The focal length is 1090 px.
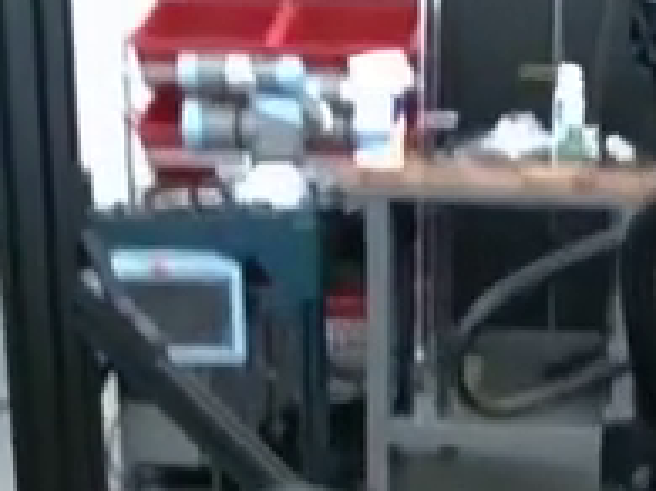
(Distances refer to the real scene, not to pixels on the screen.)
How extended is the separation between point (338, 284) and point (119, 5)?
9.198 ft

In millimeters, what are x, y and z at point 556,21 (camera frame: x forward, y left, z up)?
(4158, -877, 851)

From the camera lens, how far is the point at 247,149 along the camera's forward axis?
2.470 meters

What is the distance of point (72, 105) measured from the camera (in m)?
0.622

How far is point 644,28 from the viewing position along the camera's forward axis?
415mm

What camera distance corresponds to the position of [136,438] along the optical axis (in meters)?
2.627

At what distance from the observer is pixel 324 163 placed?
2.466 meters

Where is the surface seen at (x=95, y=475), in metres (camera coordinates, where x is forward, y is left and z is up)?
(0.647, 0.128, -0.132)

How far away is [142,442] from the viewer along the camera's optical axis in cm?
262.6

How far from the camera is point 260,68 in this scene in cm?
243.8

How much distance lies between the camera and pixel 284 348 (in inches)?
100.09

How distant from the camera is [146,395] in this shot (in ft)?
2.041

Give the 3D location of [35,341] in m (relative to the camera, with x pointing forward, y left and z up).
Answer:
(0.625, 0.151, -0.053)
